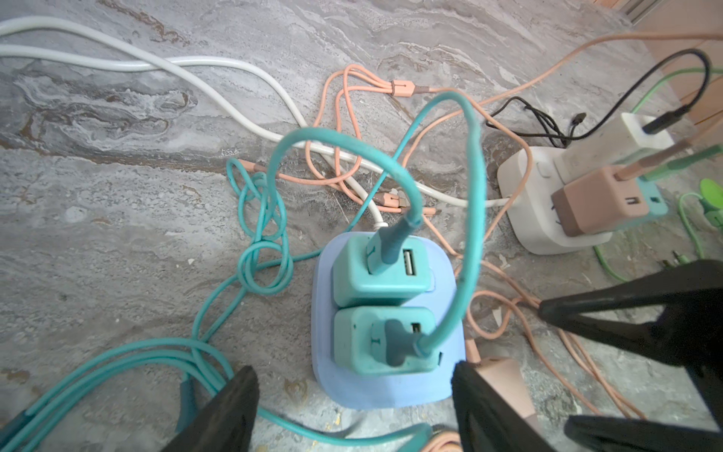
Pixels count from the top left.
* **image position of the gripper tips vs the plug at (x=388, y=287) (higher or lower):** lower
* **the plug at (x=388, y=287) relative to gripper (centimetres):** right: 1.6, up: 1.6 and forward: 2.9
